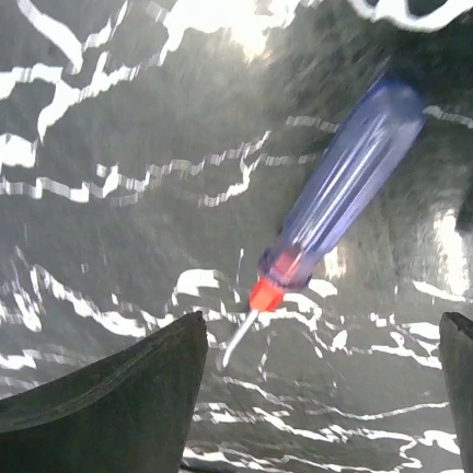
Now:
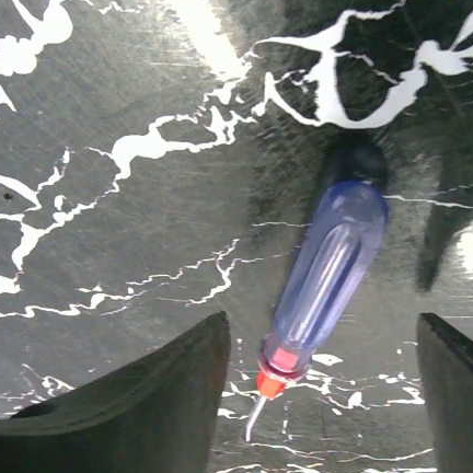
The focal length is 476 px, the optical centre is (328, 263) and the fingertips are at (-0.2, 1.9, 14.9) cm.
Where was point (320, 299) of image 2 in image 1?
[338, 200]
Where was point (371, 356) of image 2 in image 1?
[367, 291]
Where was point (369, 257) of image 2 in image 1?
[395, 160]
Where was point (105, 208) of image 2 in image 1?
[144, 81]
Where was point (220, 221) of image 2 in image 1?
[256, 111]
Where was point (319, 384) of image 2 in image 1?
[308, 317]
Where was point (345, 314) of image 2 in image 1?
[354, 232]
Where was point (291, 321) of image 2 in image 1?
[302, 223]
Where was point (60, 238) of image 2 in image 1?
[92, 107]
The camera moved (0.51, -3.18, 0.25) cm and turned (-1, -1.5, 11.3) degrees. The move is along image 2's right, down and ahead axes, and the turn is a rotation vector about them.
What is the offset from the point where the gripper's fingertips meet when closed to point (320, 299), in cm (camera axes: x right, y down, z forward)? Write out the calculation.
Same point in image 1: (338, 200)
Lens distortion: small
Without the rotation = (338, 200) rotated by (1, 1.5, -11.3) degrees = (337, 190)
Parallax in y = 190 - 299 = -109 px
Pixels from centre = 190 - 263 = -73 px
Depth = (focal length * move down - pixels from centre * move ahead) / parallax = (476 * (-3.18) - (-73) * 0.25) / (-109) = (-1513.68 - (-18.25)) / (-109) = -1495.43 / (-109) = 13.7 cm
Right of the camera = (x - centre x) * depth / focal length = (320 - 328) * 13.7 / 476 = -0.2 cm
Down from the camera = (y - centre y) * depth / focal length = (299 - 263) * 13.7 / 476 = 1.0 cm
From the fingertips = (right, down, depth) - fingertips = (-0.2, 1.0, 13.7) - (-0.2, 1.9, 14.9) = (0.0, -0.9, -1.2) cm
Would the fingertips close on that exact spot? maybe
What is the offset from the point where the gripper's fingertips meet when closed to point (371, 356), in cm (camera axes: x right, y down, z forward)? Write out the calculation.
Same point in image 1: (367, 291)
Lens distortion: small
Without the rotation = (367, 291) rotated by (1, 1.5, -11.3) degrees = (383, 273)
Parallax in y = 273 - 356 = -83 px
Pixels from centre = 273 - 263 = 10 px
Depth = (focal length * move down - pixels from centre * move ahead) / parallax = (476 * (-3.18) - 10 * 0.25) / (-83) = (-1513.68 - 2.5) / (-83) = -1516.18 / (-83) = 18.3 cm
Right of the camera = (x - centre x) * depth / focal length = (371 - 328) * 18.3 / 476 = 1.7 cm
Down from the camera = (y - centre y) * depth / focal length = (356 - 263) * 18.3 / 476 = 3.6 cm
From the fingertips = (right, down, depth) - fingertips = (1.7, 3.6, 18.3) - (-0.2, 1.9, 14.9) = (1.9, 1.7, 3.4) cm
Would the fingertips close on that exact spot? no
